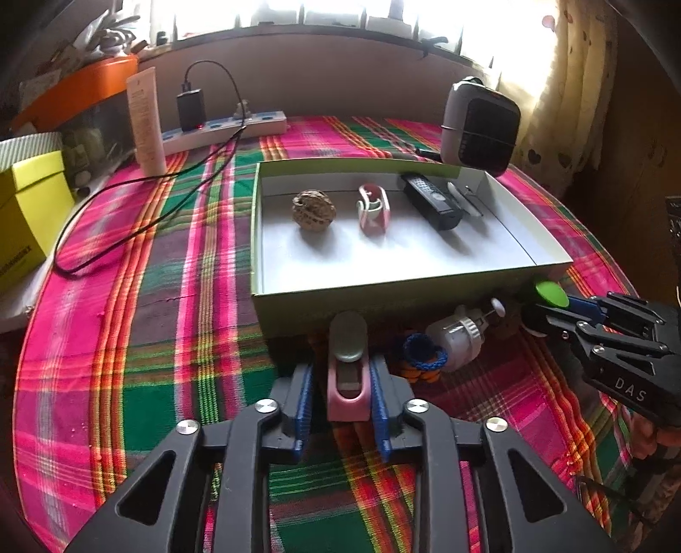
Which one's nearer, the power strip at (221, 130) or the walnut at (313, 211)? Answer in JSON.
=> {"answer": "walnut"}
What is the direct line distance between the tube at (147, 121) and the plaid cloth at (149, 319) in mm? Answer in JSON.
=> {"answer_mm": 246}
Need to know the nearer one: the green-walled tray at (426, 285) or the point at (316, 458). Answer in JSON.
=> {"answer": "point at (316, 458)"}
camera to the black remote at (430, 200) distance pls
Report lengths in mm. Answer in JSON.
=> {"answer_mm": 200}
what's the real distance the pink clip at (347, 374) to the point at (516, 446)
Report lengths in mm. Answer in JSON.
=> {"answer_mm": 72}
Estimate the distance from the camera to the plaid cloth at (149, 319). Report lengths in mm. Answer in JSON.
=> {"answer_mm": 132}
